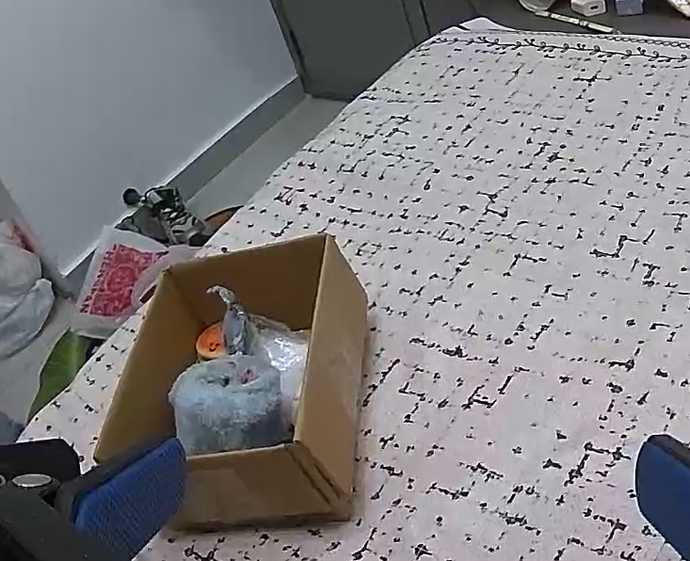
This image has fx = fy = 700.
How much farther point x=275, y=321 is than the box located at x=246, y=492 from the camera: 13 cm.
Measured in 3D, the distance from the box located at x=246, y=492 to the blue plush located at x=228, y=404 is 6 cm.
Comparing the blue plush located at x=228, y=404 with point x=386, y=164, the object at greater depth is point x=386, y=164.
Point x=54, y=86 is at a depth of 146 cm.
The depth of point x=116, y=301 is 138 cm.
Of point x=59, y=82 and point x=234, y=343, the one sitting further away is point x=59, y=82.
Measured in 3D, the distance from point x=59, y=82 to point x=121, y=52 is 18 cm.
